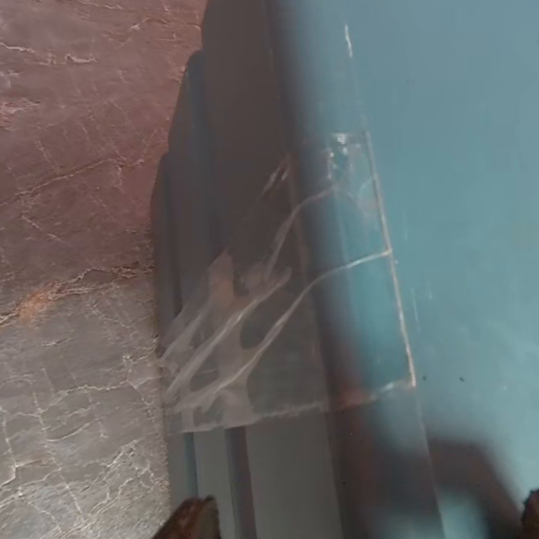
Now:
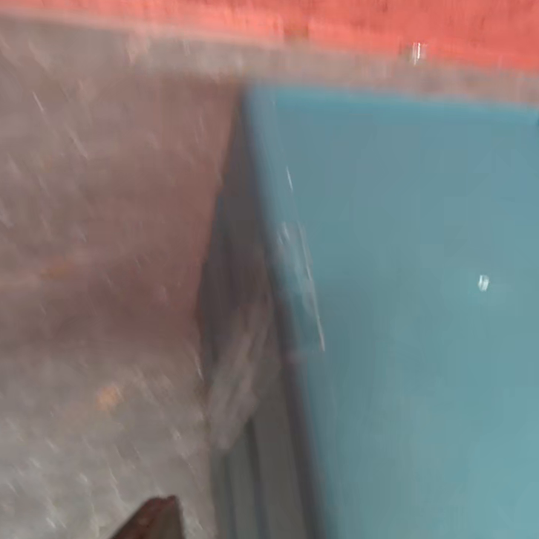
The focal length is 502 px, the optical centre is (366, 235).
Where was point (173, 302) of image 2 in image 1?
[130, 188]
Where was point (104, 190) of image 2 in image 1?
[41, 22]
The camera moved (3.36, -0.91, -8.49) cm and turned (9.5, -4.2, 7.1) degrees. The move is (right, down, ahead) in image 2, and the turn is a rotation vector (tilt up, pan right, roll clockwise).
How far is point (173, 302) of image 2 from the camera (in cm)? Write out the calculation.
Same point in image 1: (130, 188)
Lens distortion: small
Corrected for the turn = (130, 188) rotated by (-9.5, 4.2, -7.1) degrees = (174, 298)
Disparity in y = 298 - 302 = -4 px, too small to triangulate
Depth ≈ 39.1 cm
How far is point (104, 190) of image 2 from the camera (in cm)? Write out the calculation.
Same point in image 1: (41, 22)
Lens distortion: small, but non-square pixels can throw off triangulation
Depth ≈ 41.4 cm
